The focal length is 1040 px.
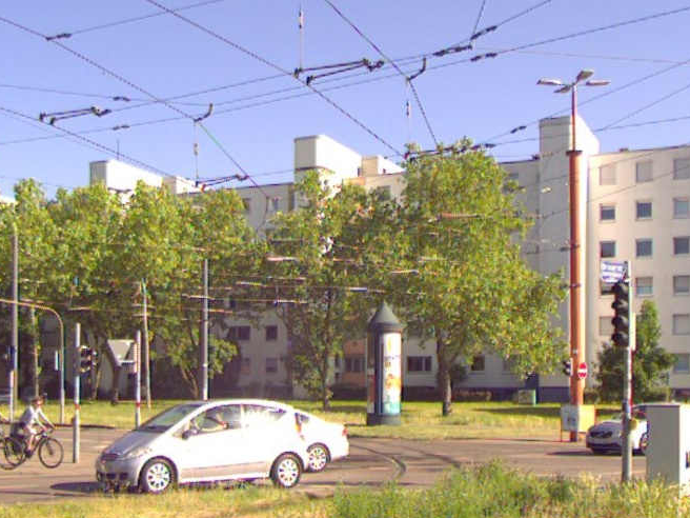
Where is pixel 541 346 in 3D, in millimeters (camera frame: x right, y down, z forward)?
(11727, 5184, 63376)

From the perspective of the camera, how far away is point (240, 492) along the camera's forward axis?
13988 mm

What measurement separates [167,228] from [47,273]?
28.2 ft

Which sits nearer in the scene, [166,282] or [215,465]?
[215,465]

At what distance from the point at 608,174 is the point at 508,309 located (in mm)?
22297

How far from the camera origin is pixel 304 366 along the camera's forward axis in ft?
254

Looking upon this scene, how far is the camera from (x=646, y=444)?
1196 cm

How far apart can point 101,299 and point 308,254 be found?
17.7m

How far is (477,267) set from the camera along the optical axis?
58.0 meters

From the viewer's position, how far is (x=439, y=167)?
59.8 meters

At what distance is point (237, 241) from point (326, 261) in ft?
18.2

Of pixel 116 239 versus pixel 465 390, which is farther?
pixel 465 390

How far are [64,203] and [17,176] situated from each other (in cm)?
519

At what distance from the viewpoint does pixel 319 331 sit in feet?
218

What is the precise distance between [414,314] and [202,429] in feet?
177

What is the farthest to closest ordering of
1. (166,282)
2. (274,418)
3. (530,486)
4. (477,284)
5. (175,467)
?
1. (166,282)
2. (477,284)
3. (274,418)
4. (175,467)
5. (530,486)

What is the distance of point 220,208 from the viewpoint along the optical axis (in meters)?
65.5

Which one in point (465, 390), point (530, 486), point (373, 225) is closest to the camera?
point (530, 486)

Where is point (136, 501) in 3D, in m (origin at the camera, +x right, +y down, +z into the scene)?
(-2.64, 2.94, 12.73)

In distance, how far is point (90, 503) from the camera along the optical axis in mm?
12376

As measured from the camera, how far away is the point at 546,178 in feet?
260

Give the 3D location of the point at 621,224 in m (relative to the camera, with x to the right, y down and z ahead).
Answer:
(20.71, -2.29, 81.01)

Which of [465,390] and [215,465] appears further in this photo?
[465,390]
